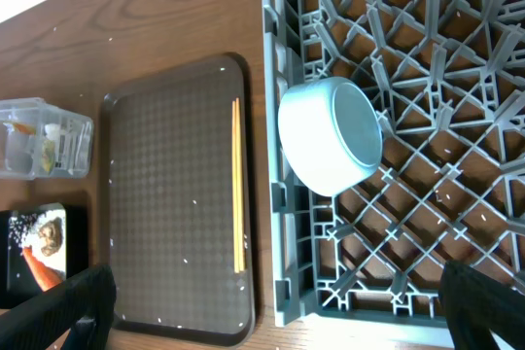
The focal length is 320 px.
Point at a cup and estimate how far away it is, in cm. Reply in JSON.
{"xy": [332, 136], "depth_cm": 25.9}
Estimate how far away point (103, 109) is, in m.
0.564
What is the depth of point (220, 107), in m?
0.463
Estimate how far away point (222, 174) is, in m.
0.453
